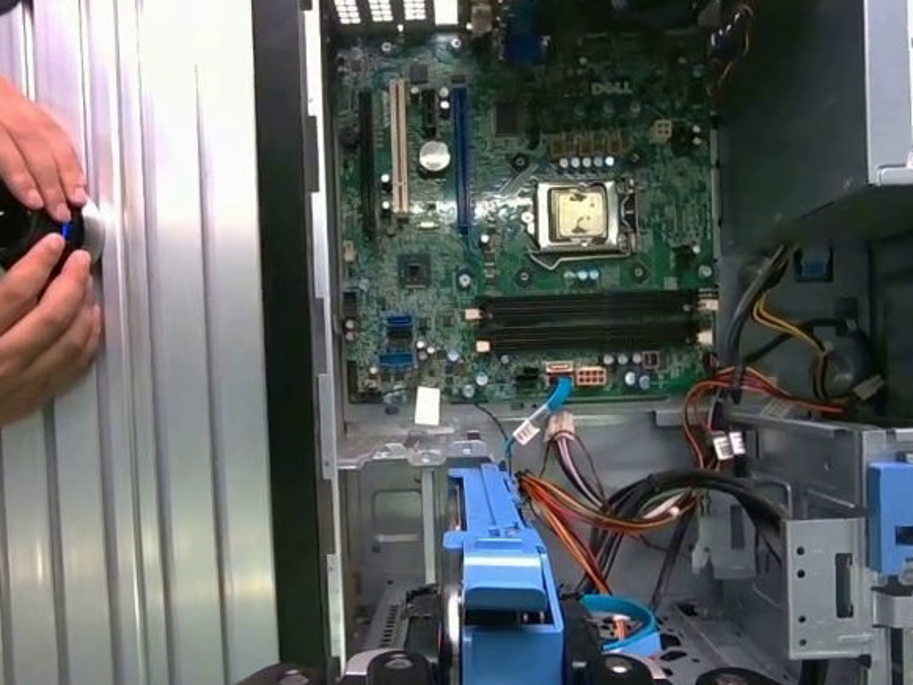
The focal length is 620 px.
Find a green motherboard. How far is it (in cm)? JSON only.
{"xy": [525, 205], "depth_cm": 41.0}
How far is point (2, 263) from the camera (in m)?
0.404
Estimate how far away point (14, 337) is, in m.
0.381
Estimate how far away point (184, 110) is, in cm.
43.1
